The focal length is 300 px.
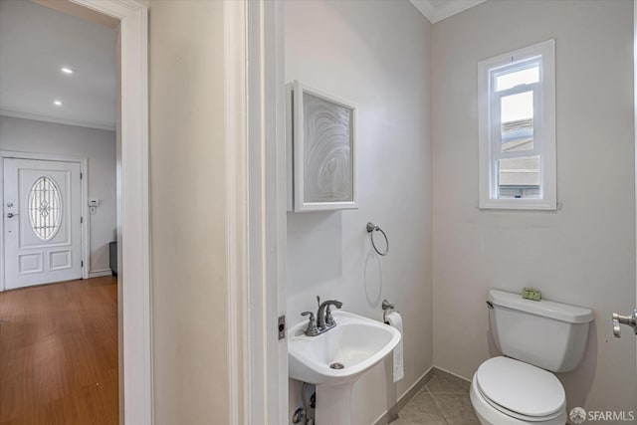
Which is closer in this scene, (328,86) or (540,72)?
(328,86)

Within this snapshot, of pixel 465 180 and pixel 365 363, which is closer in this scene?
pixel 365 363

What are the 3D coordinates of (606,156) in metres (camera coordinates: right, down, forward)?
(1.59, -0.31, 1.68)

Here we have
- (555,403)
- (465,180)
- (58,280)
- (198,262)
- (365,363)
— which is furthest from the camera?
(58,280)

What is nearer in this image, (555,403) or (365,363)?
(365,363)

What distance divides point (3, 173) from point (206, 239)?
552 cm

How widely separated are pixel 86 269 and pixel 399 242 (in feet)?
18.4

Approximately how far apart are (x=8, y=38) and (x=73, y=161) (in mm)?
3021

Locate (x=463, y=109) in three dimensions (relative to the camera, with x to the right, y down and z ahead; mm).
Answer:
(1049, -742, 2203)

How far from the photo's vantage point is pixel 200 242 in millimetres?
932

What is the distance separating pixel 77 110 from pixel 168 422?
4961 mm

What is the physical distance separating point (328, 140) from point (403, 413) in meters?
1.81

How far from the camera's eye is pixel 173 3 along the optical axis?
1.07 meters

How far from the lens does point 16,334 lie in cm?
313

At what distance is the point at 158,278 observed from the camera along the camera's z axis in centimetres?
120

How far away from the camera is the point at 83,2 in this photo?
109cm

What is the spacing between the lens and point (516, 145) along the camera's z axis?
6.64ft

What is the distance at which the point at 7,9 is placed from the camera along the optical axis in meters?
2.10

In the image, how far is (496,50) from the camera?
2.07 metres

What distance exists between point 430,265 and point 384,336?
3.84 feet

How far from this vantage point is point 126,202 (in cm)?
120

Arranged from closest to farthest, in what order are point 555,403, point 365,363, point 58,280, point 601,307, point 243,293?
point 243,293 < point 365,363 < point 555,403 < point 601,307 < point 58,280

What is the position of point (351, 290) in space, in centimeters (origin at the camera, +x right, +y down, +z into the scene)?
(18, 42, 166)
